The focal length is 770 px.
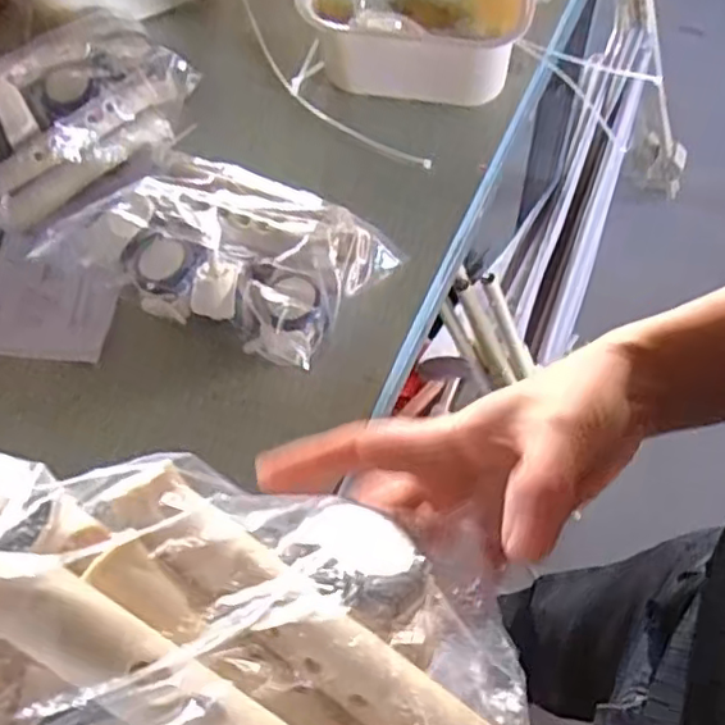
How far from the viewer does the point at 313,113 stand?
0.784 m

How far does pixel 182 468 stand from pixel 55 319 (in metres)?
0.448

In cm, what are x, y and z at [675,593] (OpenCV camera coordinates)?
(17.6, 12.9, 40.6)

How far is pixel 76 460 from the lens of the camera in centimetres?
62.1

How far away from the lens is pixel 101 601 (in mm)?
235

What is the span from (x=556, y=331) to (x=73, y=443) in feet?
3.378

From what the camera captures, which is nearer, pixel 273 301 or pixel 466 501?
pixel 466 501

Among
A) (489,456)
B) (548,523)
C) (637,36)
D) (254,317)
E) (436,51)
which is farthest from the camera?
(637,36)

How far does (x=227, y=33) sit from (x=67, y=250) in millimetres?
304

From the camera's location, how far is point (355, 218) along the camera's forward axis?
2.279ft

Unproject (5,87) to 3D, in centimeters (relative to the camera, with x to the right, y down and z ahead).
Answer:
(-29.5, -22.1, 73.2)

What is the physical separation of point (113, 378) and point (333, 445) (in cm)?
39.4

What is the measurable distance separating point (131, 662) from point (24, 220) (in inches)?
22.71

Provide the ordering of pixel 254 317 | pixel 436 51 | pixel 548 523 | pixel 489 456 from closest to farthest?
pixel 548 523 → pixel 489 456 → pixel 254 317 → pixel 436 51

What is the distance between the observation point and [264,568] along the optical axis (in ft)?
0.837

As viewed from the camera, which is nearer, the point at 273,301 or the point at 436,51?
the point at 273,301

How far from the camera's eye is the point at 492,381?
1105 mm

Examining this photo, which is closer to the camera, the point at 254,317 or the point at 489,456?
the point at 489,456

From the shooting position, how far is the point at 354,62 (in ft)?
2.492

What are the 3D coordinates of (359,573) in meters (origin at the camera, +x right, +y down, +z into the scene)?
(-0.001, 0.074, 0.262)

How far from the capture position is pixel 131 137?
751mm

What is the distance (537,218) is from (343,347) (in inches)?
27.18

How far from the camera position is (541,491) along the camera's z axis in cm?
25.8
